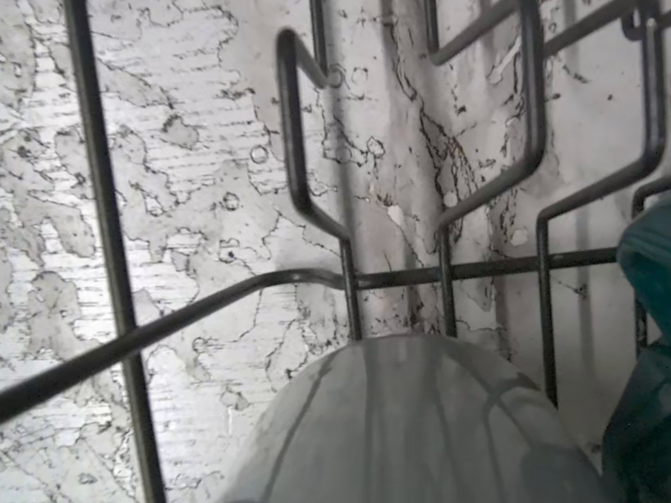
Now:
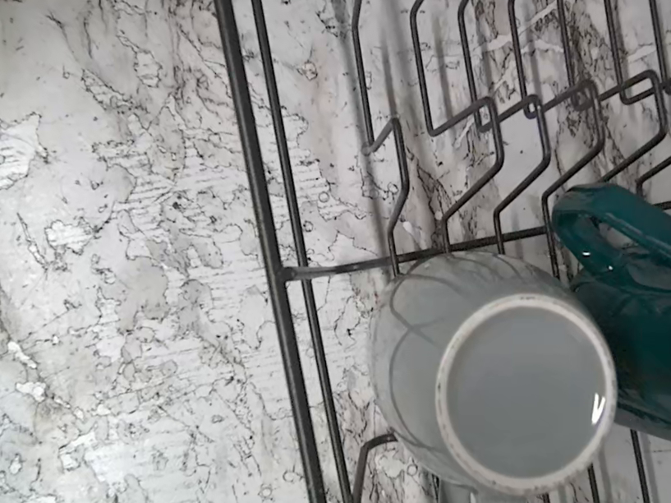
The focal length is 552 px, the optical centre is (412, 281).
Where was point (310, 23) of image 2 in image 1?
out of view
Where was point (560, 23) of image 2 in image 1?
out of view
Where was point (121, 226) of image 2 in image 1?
out of view
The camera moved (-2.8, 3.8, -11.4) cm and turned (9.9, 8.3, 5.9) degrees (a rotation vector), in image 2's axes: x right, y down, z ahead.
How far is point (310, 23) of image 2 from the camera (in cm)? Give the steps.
Match in image 1: out of view, so can't triangulate
Depth by eye ~ 27.7 cm
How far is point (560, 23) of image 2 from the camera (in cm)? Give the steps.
Match in image 1: out of view, so can't triangulate
Depth by eye ~ 29.9 cm
